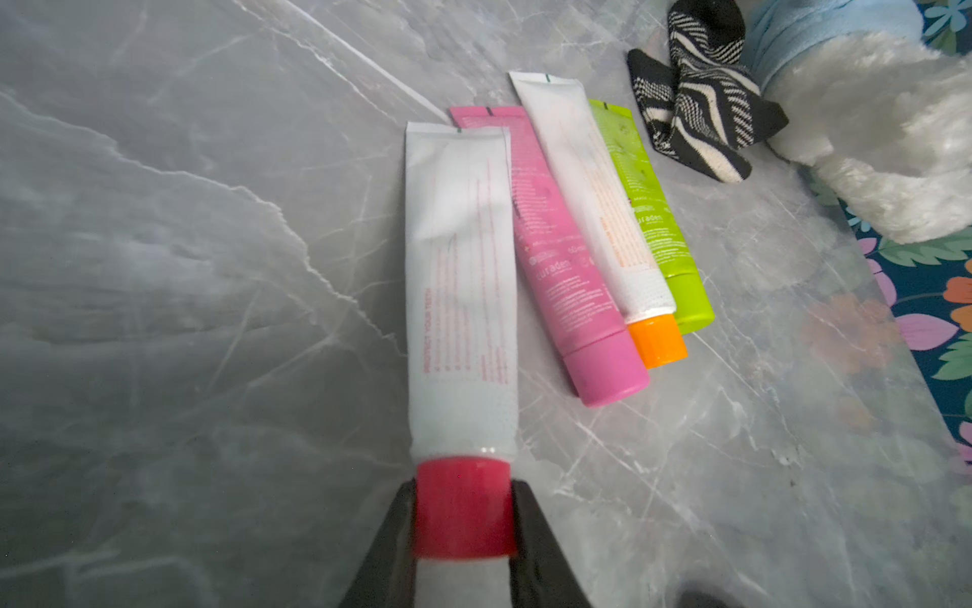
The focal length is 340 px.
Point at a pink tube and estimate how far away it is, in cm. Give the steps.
Position in the image: (557, 264)
Edge pixels: (482, 107), (619, 399)
Size in pixels = √((619 - 482)² + (399 - 107)²) = 323 px
Physical size ≈ 14.8 cm
Depth = focal length × physical size / size in pixels = 340 × 14.8 / 323 = 15.6 cm
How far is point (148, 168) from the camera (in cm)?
11.3
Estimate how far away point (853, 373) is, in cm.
26.8
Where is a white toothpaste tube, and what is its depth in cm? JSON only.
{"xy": [459, 294], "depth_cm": 11.0}
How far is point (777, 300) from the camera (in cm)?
25.5
